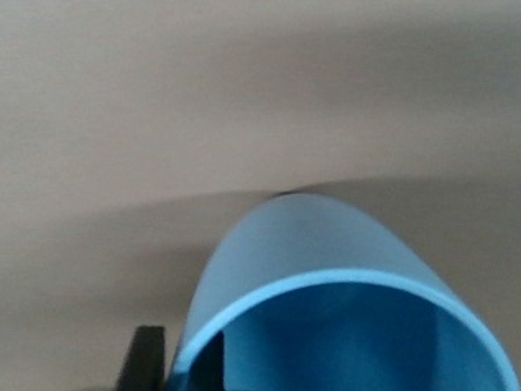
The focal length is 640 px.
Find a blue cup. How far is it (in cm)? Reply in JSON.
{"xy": [339, 324], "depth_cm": 23.3}
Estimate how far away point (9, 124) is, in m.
0.229
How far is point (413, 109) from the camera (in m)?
0.228
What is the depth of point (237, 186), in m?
0.235
